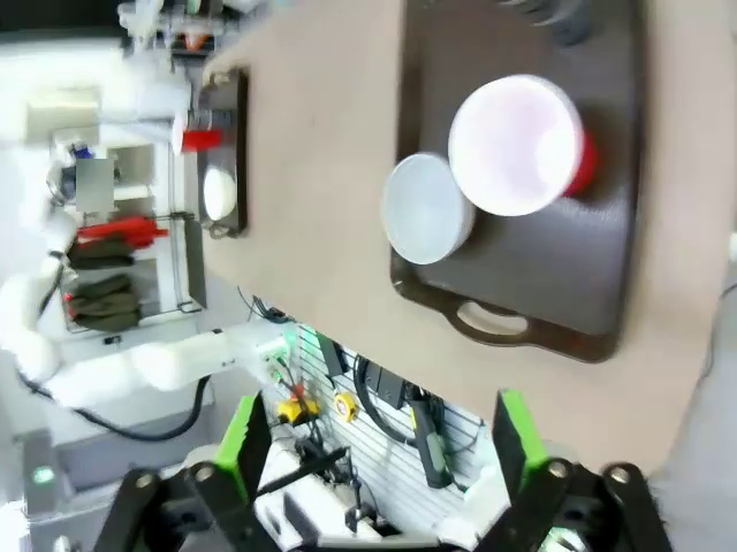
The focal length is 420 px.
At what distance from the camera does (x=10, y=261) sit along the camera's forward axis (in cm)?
287.9

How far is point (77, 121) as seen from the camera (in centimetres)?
300.4

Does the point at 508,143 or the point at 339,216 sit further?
the point at 339,216

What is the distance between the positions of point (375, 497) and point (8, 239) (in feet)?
13.046

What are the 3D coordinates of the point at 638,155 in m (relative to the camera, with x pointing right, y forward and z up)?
(0.225, 0.287, 0.108)

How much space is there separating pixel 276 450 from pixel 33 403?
389.7cm

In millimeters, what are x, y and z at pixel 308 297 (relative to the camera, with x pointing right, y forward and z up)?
(-109, 741, -21)

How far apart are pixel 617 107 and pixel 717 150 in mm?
96

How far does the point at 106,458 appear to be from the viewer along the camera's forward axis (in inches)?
152.57

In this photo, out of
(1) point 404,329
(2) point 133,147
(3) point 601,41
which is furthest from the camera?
(2) point 133,147

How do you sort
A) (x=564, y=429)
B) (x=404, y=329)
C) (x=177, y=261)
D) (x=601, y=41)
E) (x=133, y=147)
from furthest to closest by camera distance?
(x=177, y=261) > (x=133, y=147) > (x=404, y=329) > (x=564, y=429) > (x=601, y=41)

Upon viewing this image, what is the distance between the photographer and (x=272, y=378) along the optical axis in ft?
3.692

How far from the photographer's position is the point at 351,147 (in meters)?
0.582

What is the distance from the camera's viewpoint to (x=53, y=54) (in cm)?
263.2

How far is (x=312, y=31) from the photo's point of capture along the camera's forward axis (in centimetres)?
60.9

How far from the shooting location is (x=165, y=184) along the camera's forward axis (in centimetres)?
372.7

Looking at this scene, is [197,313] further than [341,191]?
Yes

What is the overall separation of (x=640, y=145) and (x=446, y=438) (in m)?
0.610

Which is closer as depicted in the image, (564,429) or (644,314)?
(644,314)

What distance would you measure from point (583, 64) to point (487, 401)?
37.4 cm

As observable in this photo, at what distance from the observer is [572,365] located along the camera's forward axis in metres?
0.374

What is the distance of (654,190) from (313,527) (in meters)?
1.201

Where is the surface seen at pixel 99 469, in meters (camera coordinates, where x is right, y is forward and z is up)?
(-3.143, 3.822, -2.150)
